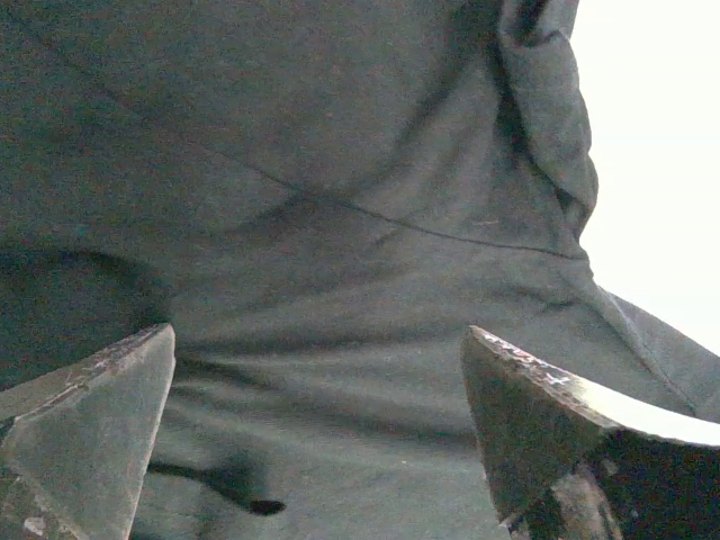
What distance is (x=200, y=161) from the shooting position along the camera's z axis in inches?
5.33

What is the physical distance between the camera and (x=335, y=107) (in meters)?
0.15

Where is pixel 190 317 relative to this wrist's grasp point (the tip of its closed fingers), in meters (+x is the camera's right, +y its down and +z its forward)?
(-0.040, -0.005, 0.004)

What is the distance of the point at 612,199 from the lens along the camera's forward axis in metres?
0.23

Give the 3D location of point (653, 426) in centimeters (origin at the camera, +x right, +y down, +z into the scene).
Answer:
(4.5, 2.4, 7.7)

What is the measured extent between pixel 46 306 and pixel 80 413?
0.169 feet

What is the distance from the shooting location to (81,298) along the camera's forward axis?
13.1 cm

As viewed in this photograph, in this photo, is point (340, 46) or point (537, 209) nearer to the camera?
point (340, 46)

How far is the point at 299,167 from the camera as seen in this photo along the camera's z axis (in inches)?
6.23

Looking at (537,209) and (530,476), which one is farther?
(537,209)

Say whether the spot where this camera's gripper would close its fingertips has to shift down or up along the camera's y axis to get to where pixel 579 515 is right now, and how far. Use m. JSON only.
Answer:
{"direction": "down", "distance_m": 0.021}

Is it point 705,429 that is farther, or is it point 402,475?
point 402,475

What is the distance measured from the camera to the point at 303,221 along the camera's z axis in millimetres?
167

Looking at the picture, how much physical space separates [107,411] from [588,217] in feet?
0.70

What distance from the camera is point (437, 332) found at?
21.4cm

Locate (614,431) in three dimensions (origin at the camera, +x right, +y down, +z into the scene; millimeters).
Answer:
(38, 24, 75)

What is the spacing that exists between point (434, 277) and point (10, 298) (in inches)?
5.90

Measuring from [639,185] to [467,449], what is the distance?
151 millimetres

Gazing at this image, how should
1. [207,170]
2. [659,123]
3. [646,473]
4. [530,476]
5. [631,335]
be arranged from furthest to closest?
[631,335] > [659,123] > [207,170] > [530,476] > [646,473]

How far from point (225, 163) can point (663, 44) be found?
0.20m

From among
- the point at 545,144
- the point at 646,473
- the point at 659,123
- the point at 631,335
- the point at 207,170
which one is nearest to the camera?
the point at 646,473

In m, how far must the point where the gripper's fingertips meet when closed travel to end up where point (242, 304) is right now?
0.03

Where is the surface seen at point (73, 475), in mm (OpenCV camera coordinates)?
(-55, 39, 87)

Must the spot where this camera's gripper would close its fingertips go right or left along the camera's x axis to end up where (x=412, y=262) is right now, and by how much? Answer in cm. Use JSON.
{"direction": "right", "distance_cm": 3.6}

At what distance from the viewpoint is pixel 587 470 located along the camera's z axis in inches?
3.21

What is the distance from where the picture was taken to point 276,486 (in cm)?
20.0

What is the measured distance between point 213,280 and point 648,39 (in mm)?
205
